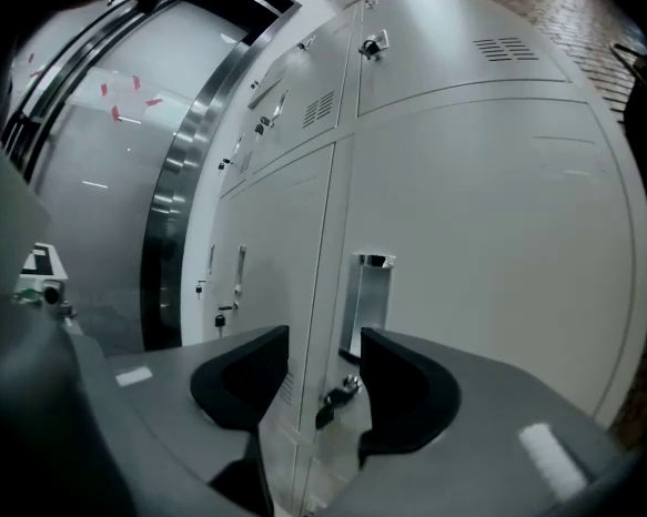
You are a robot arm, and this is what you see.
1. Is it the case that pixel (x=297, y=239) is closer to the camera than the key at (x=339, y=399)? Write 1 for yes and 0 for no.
0
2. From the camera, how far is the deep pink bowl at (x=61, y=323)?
not in frame
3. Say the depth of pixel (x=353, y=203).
roughly 17.5 centimeters
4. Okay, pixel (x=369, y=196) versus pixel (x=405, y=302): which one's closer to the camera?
pixel (x=405, y=302)
